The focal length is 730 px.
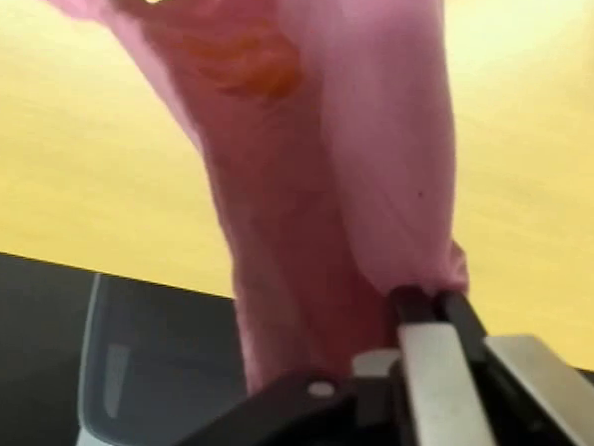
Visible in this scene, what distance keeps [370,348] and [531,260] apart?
74.6 cm

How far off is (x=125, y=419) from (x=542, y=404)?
962 millimetres

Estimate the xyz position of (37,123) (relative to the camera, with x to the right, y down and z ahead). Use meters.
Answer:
(-0.264, -0.101, 0.747)

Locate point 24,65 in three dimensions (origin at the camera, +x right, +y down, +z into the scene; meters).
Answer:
(-0.258, -0.149, 0.698)

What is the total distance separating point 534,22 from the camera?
25.52 inches

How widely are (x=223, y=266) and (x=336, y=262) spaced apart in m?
0.730

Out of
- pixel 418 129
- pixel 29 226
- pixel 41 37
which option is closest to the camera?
pixel 418 129

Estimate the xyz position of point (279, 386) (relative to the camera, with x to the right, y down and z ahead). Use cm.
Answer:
(-0.3, 2.7, 11.9)

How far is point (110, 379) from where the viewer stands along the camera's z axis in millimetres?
1019

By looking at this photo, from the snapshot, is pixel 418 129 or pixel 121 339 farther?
pixel 121 339

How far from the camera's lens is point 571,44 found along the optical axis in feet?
2.175

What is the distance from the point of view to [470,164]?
2.518 feet

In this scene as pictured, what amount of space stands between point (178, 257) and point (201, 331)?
210mm

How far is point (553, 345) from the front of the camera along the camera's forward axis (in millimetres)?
993

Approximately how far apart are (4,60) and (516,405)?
679 millimetres

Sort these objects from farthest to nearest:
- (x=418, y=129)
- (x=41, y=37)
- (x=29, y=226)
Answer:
(x=29, y=226), (x=41, y=37), (x=418, y=129)

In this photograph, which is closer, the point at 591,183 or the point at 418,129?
the point at 418,129

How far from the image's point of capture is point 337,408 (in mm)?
114

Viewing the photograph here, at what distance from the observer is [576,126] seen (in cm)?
72.7

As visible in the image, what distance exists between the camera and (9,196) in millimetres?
823

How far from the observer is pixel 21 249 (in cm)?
88.6

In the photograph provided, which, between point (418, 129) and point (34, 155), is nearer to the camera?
point (418, 129)

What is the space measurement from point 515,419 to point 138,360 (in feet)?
3.212
